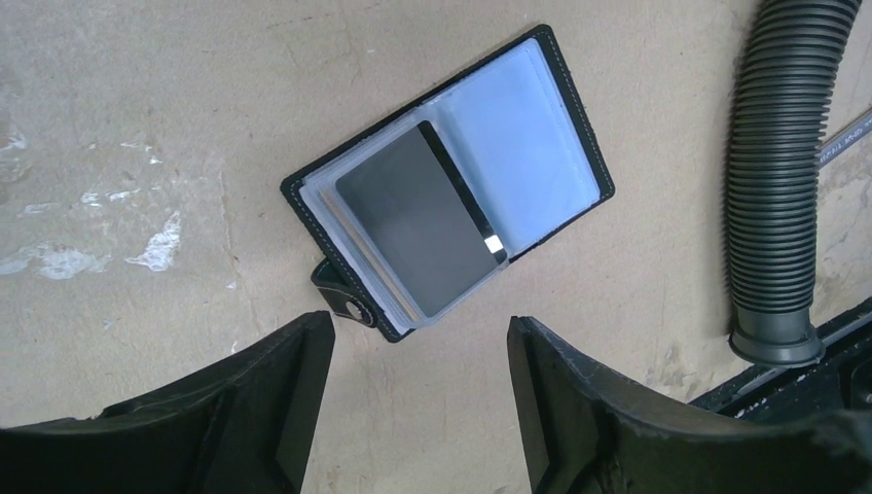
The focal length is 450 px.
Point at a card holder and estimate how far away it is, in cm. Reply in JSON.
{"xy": [464, 179], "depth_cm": 22.8}
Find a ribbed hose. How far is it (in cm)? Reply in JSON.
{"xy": [797, 41], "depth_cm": 24.5}
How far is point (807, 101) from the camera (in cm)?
25.1
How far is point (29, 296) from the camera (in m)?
0.188
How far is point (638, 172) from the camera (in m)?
0.274
